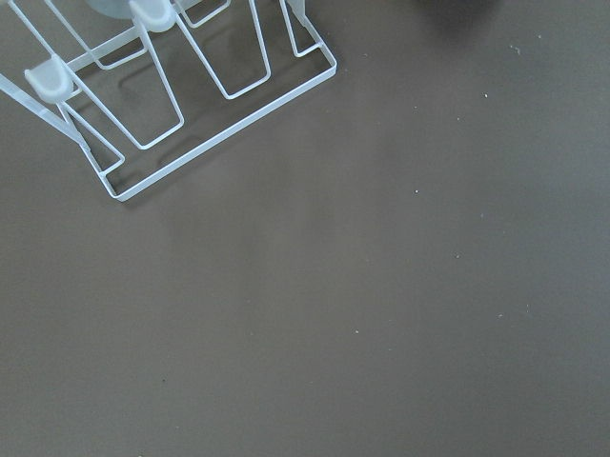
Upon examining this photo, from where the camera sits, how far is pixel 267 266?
38.0 centimetres

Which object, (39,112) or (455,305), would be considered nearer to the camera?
(39,112)

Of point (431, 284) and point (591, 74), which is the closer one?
point (431, 284)

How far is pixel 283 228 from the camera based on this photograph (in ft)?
1.261

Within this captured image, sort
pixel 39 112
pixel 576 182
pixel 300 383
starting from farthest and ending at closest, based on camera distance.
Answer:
pixel 576 182 → pixel 300 383 → pixel 39 112

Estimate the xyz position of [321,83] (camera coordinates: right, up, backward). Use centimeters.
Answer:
(1.5, 13.5, -40.3)

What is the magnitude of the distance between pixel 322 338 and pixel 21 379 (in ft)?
0.828

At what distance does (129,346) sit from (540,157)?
393 millimetres

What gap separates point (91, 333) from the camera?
37.1cm

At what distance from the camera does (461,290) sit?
37.8cm

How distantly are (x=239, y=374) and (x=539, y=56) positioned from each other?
0.392m

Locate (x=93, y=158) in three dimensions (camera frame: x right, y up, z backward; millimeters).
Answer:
(-187, 64, -391)

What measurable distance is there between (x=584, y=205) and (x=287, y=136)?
0.269 m

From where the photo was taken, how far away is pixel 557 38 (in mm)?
411

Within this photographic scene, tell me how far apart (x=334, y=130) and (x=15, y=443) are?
37.4 cm

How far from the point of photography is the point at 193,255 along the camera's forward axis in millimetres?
381

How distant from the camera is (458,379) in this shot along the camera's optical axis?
36.8cm

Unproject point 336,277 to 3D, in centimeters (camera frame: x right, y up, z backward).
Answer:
(2.7, -4.0, -37.9)

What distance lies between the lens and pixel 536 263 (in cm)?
38.1

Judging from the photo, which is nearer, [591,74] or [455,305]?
[455,305]

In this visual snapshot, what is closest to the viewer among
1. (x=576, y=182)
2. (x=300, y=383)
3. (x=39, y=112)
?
(x=39, y=112)

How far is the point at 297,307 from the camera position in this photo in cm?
37.5

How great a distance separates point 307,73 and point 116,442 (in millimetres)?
354
